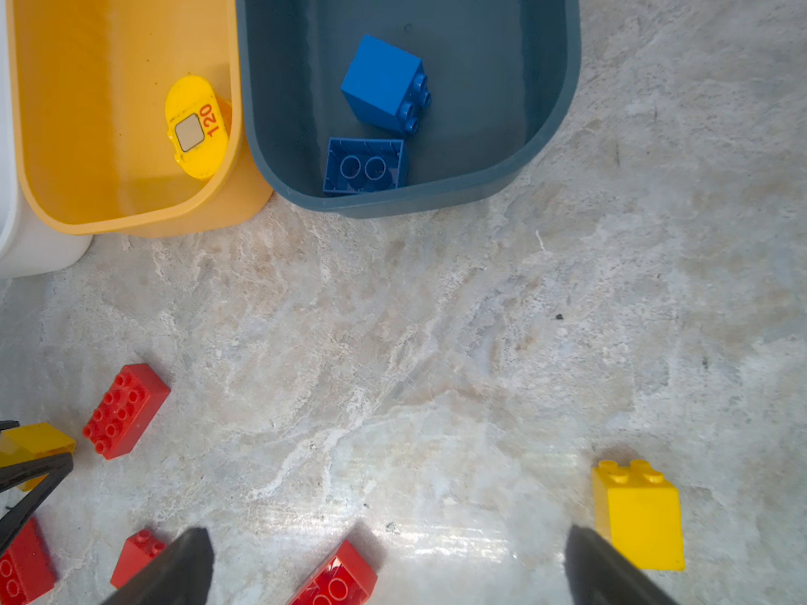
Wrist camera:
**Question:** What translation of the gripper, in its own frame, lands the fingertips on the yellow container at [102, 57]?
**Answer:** 21.6 centimetres left; 13.7 centimetres up; 28.9 centimetres forward

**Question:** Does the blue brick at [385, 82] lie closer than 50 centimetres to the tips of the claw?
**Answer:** yes

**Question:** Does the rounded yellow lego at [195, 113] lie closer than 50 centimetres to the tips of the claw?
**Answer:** yes

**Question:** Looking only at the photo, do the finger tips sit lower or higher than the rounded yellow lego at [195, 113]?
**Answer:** lower

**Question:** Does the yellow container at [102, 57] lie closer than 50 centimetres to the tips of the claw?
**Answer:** yes

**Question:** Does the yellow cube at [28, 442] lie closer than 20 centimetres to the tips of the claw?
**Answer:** no

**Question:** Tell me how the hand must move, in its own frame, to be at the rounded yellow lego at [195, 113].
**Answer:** 12.1 centimetres left; 9.8 centimetres up; 21.5 centimetres forward

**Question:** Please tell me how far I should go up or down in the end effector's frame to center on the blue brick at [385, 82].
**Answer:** 11.2 centimetres up

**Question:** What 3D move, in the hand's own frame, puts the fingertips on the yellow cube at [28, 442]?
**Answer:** 27.9 centimetres left; 11.5 centimetres down; 16.8 centimetres forward

